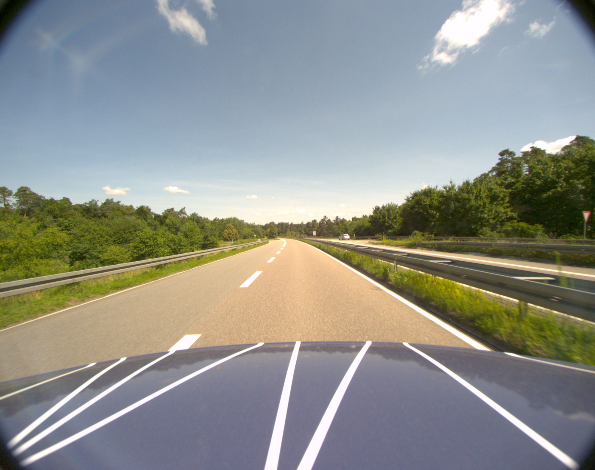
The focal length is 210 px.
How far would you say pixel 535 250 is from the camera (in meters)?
8.97

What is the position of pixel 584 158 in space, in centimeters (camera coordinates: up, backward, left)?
(853, -2250, -3078)

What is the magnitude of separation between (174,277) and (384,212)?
43229 mm

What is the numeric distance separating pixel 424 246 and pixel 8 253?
131 feet

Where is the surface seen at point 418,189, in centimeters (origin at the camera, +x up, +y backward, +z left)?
(787, -3461, -1988)

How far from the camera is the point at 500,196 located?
956 inches

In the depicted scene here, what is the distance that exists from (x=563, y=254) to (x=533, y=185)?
27692 mm

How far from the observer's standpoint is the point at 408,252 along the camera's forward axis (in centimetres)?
1547

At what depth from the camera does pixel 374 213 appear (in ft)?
154

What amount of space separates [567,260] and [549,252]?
2.02ft

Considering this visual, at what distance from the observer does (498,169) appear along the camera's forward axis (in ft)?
168

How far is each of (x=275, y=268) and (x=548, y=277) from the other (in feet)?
32.8

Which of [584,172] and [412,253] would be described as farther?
[584,172]

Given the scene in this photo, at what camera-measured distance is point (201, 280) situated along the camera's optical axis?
8577 mm

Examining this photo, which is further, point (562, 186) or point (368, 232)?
point (368, 232)

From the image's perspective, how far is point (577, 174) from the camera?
22738 mm

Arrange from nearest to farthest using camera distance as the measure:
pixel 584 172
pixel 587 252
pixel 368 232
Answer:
1. pixel 587 252
2. pixel 584 172
3. pixel 368 232

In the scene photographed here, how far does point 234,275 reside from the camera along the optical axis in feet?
30.0

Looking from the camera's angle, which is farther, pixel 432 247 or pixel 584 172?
pixel 584 172

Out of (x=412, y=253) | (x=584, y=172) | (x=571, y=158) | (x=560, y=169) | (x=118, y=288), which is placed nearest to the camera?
(x=118, y=288)

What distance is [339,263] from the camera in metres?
11.5

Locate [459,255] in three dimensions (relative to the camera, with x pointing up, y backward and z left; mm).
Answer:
(-1082, -12544, -9641)

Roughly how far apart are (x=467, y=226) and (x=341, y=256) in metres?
22.0
